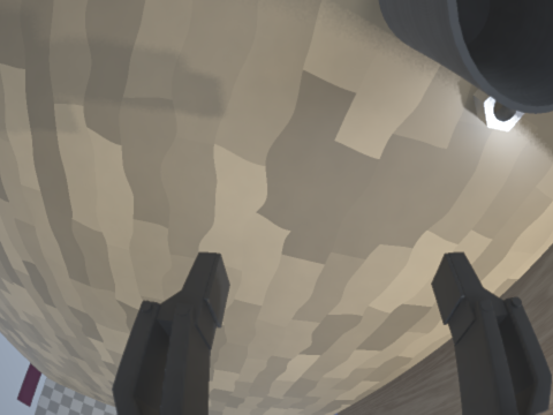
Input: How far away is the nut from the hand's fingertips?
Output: 16.7 centimetres
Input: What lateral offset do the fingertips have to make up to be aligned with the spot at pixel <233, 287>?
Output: 9.6 centimetres to the left
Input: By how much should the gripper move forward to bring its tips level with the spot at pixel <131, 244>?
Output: 10.8 centimetres
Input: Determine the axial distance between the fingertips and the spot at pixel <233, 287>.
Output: 10.9 centimetres
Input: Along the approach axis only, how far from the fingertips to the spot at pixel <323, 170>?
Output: 10.9 centimetres
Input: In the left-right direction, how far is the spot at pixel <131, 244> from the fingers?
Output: 19.6 centimetres to the left
